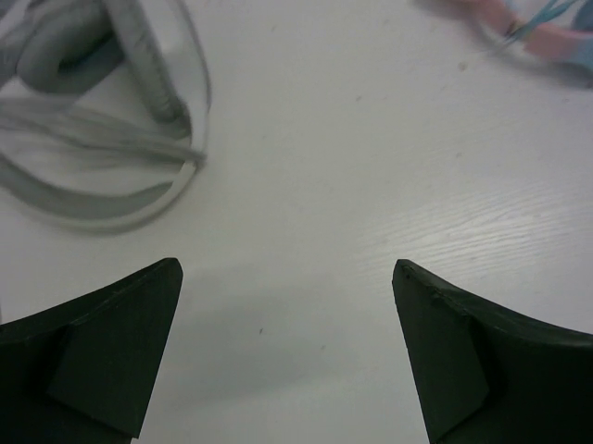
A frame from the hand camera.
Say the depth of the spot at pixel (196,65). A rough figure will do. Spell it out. Twenty-eight centimetres
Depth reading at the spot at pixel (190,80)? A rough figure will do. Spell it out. Twenty-eight centimetres
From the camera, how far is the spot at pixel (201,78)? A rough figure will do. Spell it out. Twenty-nine centimetres
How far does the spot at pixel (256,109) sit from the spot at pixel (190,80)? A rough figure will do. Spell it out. Seven centimetres
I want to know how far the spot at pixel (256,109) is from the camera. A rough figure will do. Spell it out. Thirty-four centimetres
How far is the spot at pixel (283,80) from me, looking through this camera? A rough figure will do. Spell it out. Thirty-four centimetres
